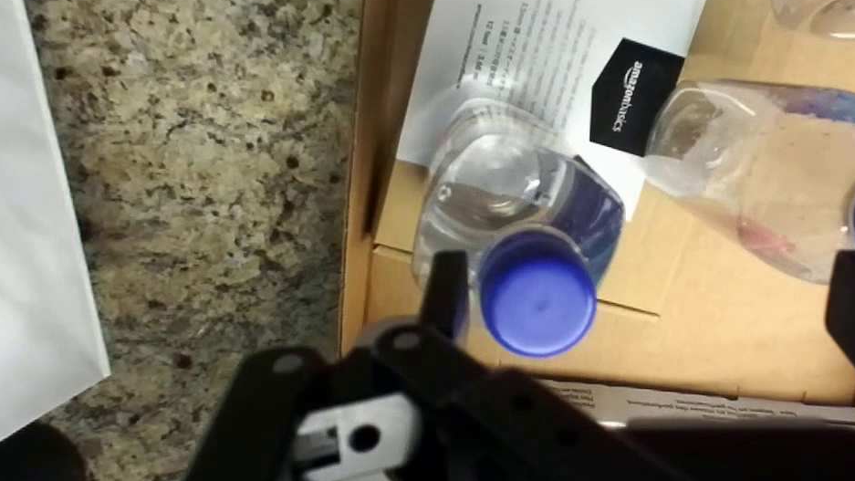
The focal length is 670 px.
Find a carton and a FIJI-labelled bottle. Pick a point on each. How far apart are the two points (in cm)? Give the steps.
Carton: at (712, 328), depth ≈ 40.3 cm
FIJI-labelled bottle: at (797, 165), depth ≈ 21.7 cm
Difference across the image ≈ 8.7 cm
Depth difference = 40.3 - 21.7 = 18.6 cm
Total distance = sqrt(difference across the image^2 + depth difference^2) = sqrt(8.7^2 + 18.6^2) = 20.5 cm
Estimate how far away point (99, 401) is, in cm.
38.7
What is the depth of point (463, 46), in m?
0.325
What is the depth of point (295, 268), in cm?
37.5
